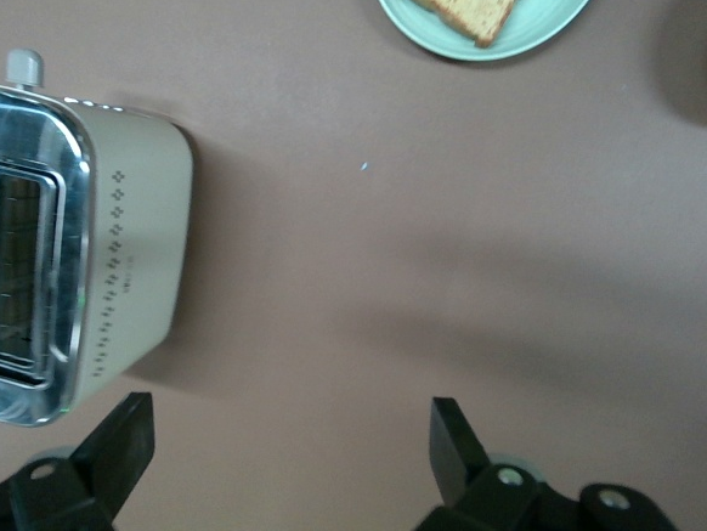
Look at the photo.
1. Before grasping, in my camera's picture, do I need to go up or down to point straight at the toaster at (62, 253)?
Up, in the image.
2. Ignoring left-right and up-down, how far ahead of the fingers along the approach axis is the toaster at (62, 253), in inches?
The toaster at (62, 253) is 6.4in ahead.
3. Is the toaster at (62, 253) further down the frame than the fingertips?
No.
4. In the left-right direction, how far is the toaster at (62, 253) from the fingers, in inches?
Just about 6.7in to the left.
